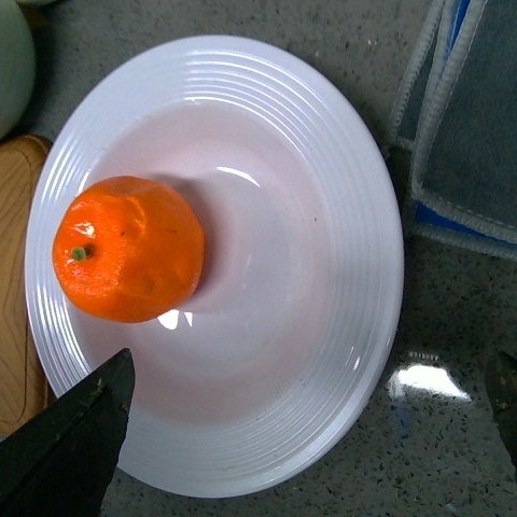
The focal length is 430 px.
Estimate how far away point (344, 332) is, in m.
0.171
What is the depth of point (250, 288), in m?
0.220
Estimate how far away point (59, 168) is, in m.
0.245
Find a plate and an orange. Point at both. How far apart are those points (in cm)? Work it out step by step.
Plate: pixel (351, 215), depth ≈ 17.0 cm
Orange: pixel (128, 251), depth ≈ 18.7 cm
Difference in the image plane ≈ 9.5 cm
Depth difference = 18.7 − 17.0 = 1.7 cm
Straight-line distance = √(difference in the image plane² + depth difference²) = √(9.5² + 1.7²) = 9.7 cm
